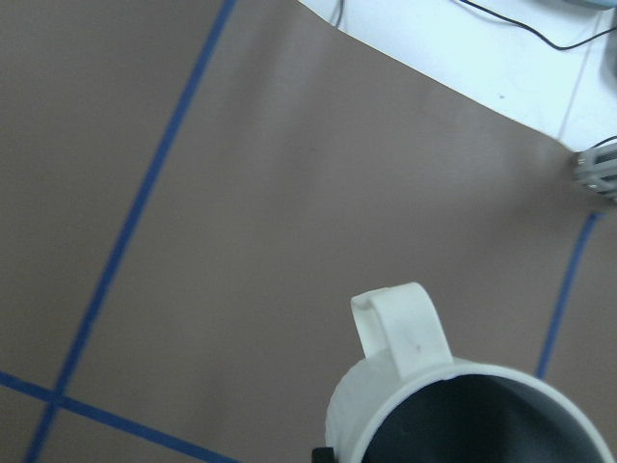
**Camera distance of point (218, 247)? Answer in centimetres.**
Around 39.4 centimetres.

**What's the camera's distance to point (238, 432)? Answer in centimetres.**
Around 38.5 centimetres.

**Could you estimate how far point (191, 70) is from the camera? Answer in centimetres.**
Around 39.9 centimetres.

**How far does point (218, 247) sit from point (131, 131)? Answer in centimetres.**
Around 12.5 centimetres.

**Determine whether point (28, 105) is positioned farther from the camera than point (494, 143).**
No.

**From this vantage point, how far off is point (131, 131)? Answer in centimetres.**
Around 38.9 centimetres.

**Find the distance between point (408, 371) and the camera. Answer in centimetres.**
Around 15.2 centimetres.

